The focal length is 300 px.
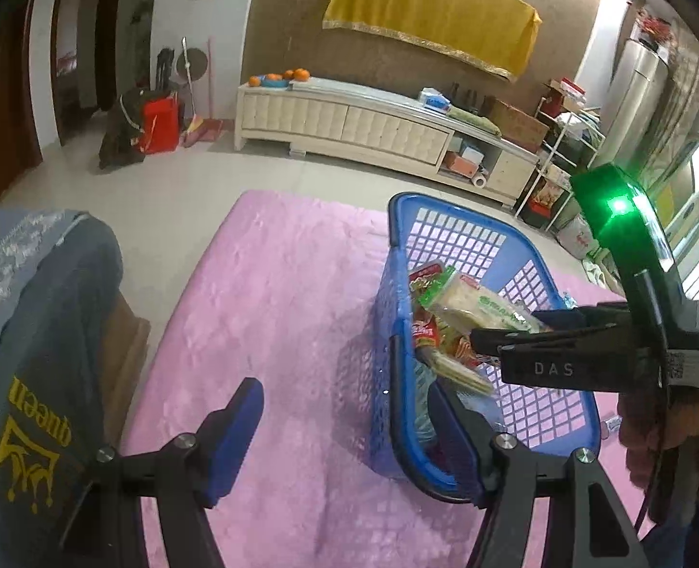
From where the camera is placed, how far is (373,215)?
448 millimetres

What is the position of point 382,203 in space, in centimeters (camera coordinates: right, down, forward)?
(14.9, -35.9, 128.2)

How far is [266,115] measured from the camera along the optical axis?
1.256 metres

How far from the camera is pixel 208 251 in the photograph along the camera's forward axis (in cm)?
33.1

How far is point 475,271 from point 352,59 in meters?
1.588

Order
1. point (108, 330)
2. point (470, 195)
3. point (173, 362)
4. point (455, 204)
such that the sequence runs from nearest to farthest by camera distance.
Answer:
point (173, 362) → point (455, 204) → point (108, 330) → point (470, 195)

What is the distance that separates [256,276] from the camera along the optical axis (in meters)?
0.321

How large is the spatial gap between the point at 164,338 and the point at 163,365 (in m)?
0.031

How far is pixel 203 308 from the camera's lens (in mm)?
277

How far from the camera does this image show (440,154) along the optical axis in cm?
139.8

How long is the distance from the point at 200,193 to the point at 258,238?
958mm

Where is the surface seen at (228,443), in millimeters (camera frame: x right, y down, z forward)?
(-36, 47, 72)

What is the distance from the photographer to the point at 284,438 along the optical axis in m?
0.213

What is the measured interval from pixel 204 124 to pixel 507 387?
6.330ft

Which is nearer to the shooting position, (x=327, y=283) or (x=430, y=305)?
(x=430, y=305)

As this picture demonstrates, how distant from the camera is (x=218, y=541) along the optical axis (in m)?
0.139

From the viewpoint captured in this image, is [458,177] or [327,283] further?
[458,177]

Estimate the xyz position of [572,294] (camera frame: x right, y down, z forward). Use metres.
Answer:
(0.438, 0.013, 0.457)

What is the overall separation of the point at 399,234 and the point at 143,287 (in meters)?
0.861

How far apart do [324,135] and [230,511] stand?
1503mm

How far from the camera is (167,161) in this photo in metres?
1.239

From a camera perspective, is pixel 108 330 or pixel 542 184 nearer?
pixel 108 330

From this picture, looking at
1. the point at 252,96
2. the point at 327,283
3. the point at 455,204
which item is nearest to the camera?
the point at 455,204
